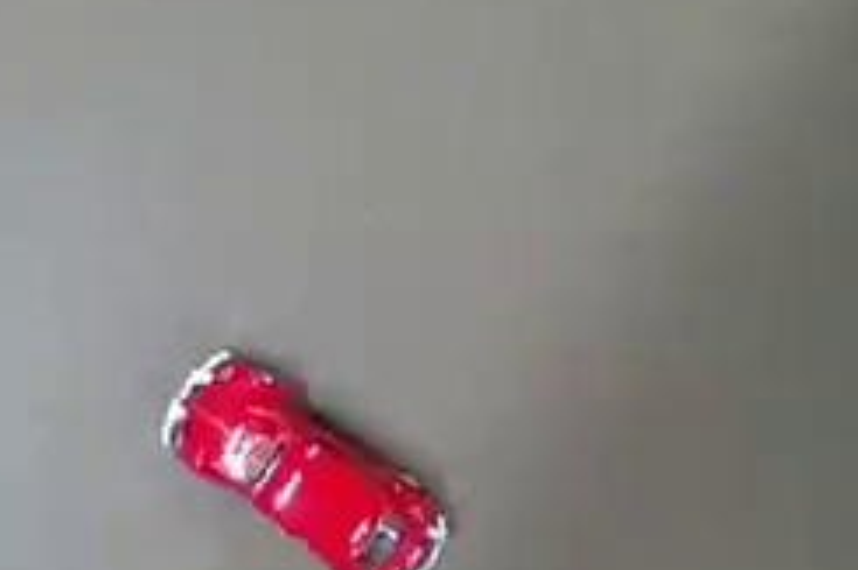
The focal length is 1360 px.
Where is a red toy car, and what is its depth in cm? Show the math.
Pixel: (243, 428)
Endpoints: (183, 385), (433, 565)
Size in pixels = sqrt((433 - 183)^2 + (565 - 385)^2) = 308 px
Real size: about 11.9 cm
Depth = focal length * real size / size in pixels = 1360 * 11.9 / 308 = 52.5 cm
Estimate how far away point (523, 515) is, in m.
0.540
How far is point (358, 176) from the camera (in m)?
0.518
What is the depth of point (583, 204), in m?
0.519
